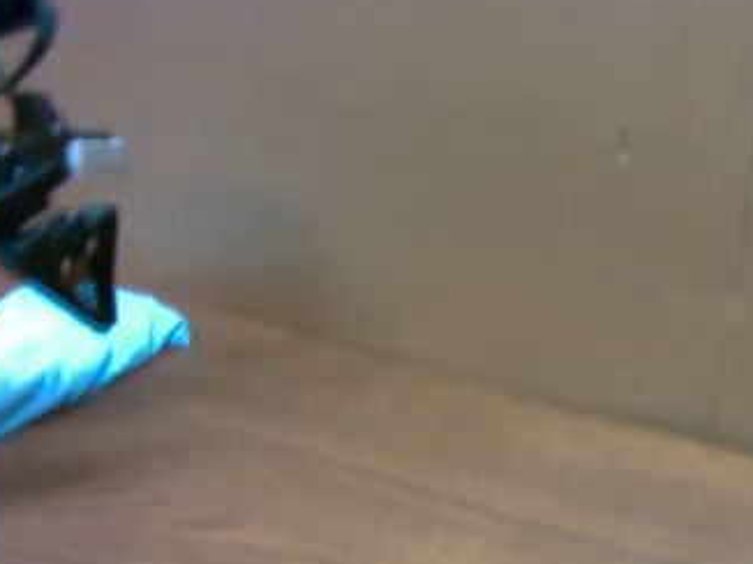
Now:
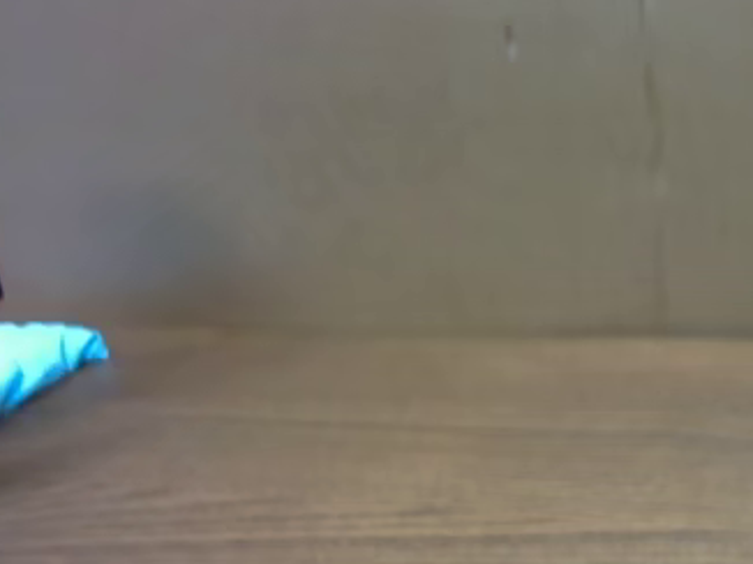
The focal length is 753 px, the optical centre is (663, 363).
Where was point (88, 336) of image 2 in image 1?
[176, 321]
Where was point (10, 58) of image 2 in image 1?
[157, 56]
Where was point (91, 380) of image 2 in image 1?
[171, 365]
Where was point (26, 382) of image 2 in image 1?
[114, 364]
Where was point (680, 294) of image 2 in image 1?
[732, 407]
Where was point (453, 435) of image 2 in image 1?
[493, 519]
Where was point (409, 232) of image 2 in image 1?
[489, 291]
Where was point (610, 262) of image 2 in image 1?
[672, 363]
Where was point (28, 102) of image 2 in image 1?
[164, 97]
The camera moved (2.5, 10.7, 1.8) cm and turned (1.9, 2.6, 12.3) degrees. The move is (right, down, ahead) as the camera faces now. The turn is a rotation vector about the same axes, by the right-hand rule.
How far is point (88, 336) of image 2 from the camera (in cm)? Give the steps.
In image 1: (176, 321)
Lens distortion: small
With the camera's turn undone = (176, 321) rotated by (-1.9, -2.6, -12.3) degrees = (131, 457)
Shift in y = 457 − 336 = 121 px
Pixels from centre = 457 − 363 = 94 px
Depth = (focal length × move down − pixels from centre × move ahead) / shift = (753 × 10.7 − 94 × 1.8) / 121 = (8057.1 − 169.2) / 121 = 7887.9 / 121 = 65.2 cm
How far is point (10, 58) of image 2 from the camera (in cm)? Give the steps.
In image 1: (157, 56)
Lens distortion: too large to triangulate
Estimated depth ≈ 60.8 cm
